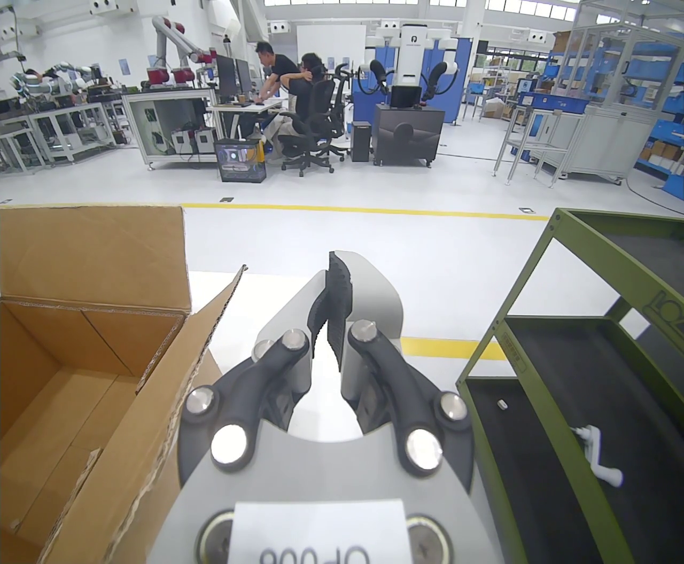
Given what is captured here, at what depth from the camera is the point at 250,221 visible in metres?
2.14

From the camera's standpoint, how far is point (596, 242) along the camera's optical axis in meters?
0.42

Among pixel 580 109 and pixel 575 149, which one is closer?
pixel 580 109

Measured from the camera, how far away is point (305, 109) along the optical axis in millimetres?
2810

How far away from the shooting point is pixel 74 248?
281mm

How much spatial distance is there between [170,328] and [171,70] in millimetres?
4384

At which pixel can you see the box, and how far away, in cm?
(96,321), 31.4 cm

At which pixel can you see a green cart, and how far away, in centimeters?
(587, 374), 58.6 centimeters

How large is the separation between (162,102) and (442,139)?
14.350 feet

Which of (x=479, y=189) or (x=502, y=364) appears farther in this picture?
(x=479, y=189)

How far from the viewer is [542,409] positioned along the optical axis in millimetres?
527

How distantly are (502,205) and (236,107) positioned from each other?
9.579 feet

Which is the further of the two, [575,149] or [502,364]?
[575,149]

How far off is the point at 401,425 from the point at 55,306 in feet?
1.43

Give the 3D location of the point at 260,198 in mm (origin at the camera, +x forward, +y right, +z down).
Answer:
(2505, -681, -746)

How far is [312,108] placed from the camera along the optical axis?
279.7cm

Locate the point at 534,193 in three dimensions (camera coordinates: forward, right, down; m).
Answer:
(2.692, 2.261, -0.909)

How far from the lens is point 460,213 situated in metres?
2.27

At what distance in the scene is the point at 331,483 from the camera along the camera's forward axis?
5.3 cm
